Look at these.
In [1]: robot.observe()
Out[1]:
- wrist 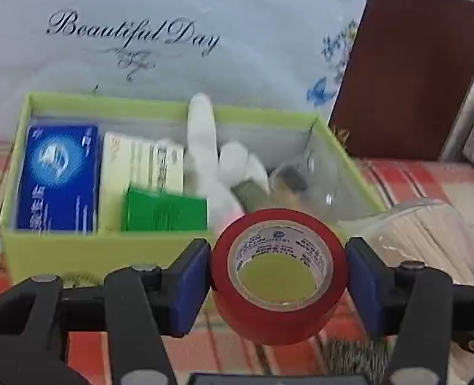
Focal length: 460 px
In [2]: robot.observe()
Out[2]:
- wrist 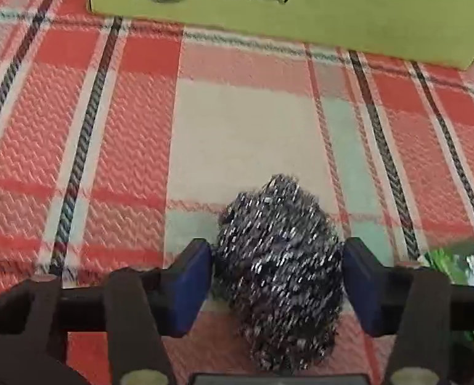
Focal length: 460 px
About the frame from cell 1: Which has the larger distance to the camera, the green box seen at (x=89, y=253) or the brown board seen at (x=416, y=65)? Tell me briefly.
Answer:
Looks like the brown board.
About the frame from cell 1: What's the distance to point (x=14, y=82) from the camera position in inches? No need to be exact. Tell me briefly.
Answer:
16 in, roughly.
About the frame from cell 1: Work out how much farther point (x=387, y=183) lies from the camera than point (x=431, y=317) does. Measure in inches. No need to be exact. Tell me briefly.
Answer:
Something like 18 in.
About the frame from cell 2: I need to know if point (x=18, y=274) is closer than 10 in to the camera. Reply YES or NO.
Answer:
YES
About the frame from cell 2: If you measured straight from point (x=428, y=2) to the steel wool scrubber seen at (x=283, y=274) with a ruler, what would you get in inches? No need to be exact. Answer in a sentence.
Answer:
It's about 8 in.
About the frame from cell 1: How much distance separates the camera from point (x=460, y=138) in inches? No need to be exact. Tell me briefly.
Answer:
Maybe 25 in.
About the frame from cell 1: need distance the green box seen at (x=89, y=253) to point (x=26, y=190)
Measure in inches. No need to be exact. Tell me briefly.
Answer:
Straight line: 3 in.
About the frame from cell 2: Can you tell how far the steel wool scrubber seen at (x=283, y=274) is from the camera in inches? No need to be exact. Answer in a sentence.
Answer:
I'd estimate 5 in.
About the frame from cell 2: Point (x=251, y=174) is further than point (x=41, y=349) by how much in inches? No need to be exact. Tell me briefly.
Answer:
About 5 in further away.
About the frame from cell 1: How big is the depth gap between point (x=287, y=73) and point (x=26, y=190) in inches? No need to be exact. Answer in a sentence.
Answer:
That's about 7 in.
